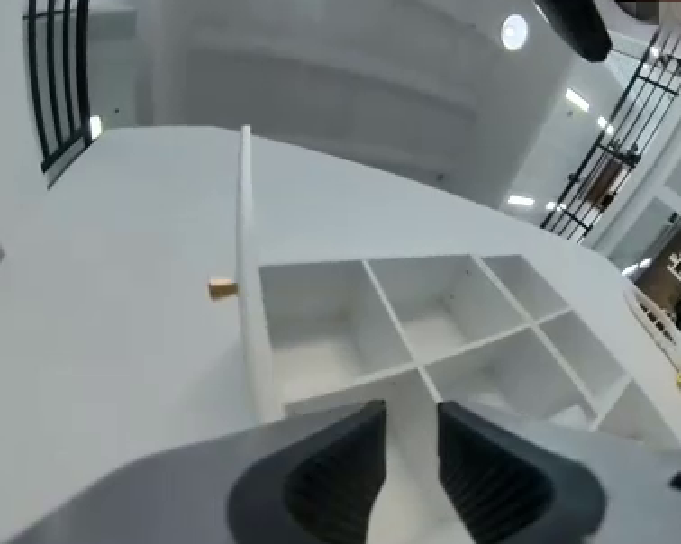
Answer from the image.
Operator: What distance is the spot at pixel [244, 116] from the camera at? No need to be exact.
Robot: Roughly 4.2 metres from the viewpoint.
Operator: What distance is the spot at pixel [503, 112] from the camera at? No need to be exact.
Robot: Roughly 4.1 metres from the viewpoint.
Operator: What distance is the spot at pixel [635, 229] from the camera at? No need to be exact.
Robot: Roughly 2.7 metres from the viewpoint.
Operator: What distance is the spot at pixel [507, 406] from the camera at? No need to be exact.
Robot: Roughly 0.7 metres from the viewpoint.
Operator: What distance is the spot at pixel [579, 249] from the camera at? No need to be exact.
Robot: Roughly 1.9 metres from the viewpoint.
